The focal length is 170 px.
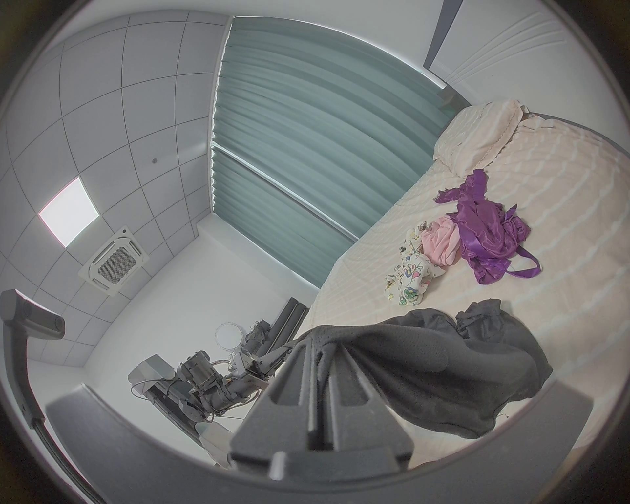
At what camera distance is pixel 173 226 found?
2.44m

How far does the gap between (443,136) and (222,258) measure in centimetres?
373.1

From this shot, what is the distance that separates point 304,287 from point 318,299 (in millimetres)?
1674

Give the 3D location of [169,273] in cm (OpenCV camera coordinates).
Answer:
(-283.3, 41.2, 269.2)

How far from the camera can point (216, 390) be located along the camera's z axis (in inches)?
9.26

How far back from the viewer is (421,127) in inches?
42.91

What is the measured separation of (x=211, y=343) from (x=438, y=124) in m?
4.12

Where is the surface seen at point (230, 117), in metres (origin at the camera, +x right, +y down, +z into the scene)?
(-1.088, -1.729, 1.701)

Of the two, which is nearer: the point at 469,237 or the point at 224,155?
the point at 469,237

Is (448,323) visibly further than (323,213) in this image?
No

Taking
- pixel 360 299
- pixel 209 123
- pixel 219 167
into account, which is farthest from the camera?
pixel 219 167

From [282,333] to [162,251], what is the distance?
2.62m

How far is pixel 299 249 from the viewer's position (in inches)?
112.34

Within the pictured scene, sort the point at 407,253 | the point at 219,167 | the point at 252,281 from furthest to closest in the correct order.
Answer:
the point at 252,281
the point at 219,167
the point at 407,253

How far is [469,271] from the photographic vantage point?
348 millimetres

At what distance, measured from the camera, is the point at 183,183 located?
2.12 m

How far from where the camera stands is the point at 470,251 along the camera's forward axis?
33.0 cm

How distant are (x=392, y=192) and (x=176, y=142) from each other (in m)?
2.67

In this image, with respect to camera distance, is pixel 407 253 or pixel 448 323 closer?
pixel 448 323

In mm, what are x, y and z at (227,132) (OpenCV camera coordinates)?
(-1186, -1631, 1869)

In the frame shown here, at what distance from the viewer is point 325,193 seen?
194.7cm

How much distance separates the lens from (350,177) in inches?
66.45

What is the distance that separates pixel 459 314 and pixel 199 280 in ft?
11.97
